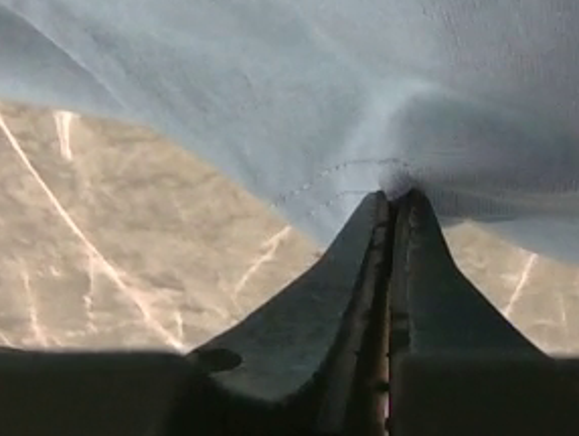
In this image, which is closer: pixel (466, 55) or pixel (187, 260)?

Pixel (466, 55)

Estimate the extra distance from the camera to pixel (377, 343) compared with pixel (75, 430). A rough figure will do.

0.05 m

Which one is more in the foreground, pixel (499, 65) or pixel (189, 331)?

Pixel (499, 65)

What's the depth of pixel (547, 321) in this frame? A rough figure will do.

0.20 m

